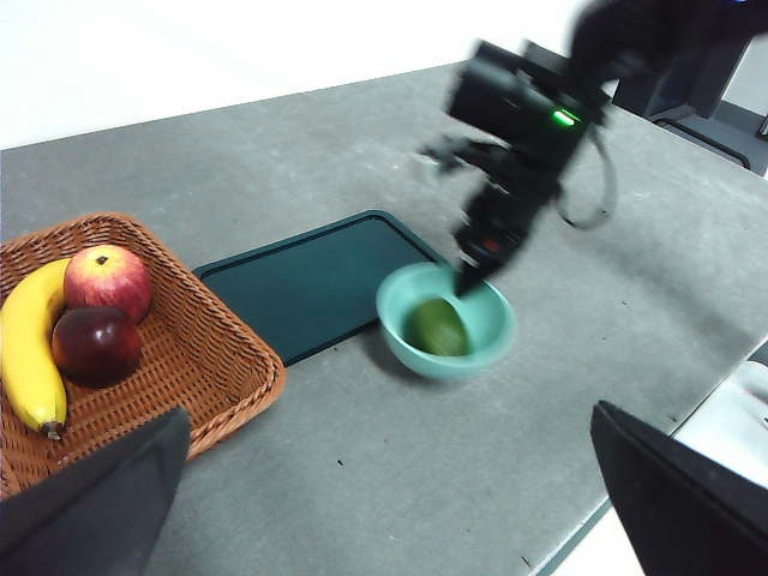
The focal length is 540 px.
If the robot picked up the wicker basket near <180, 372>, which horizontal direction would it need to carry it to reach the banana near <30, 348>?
Left.
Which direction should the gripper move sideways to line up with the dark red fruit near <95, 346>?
Left.
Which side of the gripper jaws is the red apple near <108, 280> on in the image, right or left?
Left.
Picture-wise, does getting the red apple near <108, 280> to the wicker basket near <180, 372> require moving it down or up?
Down.
